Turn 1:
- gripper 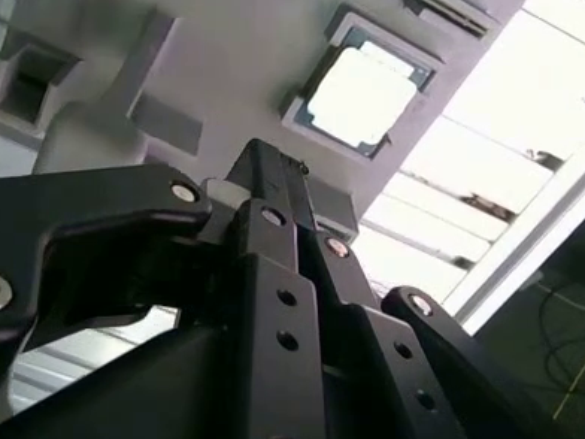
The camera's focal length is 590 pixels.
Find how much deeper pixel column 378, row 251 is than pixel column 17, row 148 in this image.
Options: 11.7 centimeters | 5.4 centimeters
5.4 centimeters

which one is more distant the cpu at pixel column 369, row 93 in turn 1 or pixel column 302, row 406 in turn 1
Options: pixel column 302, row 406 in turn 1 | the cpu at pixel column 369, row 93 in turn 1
the cpu at pixel column 369, row 93 in turn 1

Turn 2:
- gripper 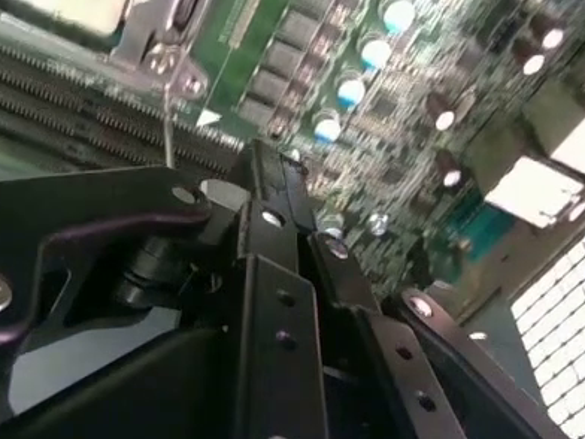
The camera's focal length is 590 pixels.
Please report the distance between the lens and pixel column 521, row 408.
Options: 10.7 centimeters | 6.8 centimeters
10.7 centimeters

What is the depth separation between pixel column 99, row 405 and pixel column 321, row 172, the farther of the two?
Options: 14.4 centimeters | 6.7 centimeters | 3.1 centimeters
14.4 centimeters

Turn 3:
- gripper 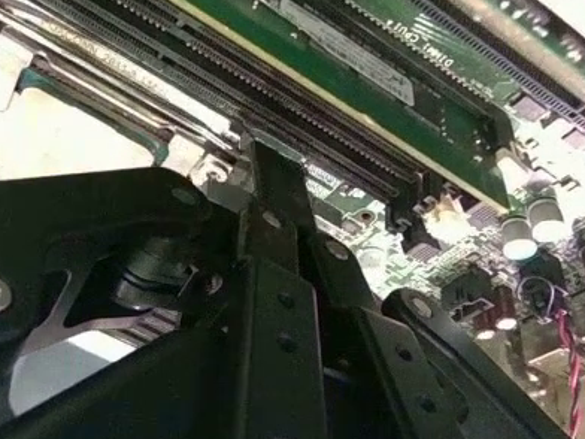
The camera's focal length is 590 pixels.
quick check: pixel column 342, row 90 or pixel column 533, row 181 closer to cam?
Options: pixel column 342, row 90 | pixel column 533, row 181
pixel column 342, row 90

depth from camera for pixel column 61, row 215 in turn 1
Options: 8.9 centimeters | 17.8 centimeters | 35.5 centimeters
8.9 centimeters

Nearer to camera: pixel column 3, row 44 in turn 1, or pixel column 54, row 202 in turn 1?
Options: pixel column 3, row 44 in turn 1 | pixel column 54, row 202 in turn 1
pixel column 54, row 202 in turn 1

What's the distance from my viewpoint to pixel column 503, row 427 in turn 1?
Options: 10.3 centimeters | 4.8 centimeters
10.3 centimeters

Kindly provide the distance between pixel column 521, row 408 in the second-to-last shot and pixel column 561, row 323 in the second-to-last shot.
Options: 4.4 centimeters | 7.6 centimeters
7.6 centimeters

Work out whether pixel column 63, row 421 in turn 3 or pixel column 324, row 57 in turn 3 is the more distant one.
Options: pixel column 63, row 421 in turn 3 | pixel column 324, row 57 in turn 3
pixel column 324, row 57 in turn 3

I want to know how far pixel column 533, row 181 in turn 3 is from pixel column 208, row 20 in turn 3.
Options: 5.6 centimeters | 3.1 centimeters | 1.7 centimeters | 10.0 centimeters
10.0 centimeters

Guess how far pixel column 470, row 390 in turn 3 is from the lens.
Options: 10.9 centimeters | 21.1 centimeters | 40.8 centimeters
10.9 centimeters

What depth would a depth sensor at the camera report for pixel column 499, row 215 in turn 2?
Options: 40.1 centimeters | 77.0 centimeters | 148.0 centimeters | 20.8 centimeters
20.8 centimeters

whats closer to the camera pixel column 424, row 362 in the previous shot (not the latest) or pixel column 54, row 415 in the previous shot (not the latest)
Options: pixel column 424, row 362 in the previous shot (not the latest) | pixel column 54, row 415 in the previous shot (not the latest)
pixel column 54, row 415 in the previous shot (not the latest)

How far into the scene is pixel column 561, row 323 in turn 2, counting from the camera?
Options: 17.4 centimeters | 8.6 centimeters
17.4 centimeters

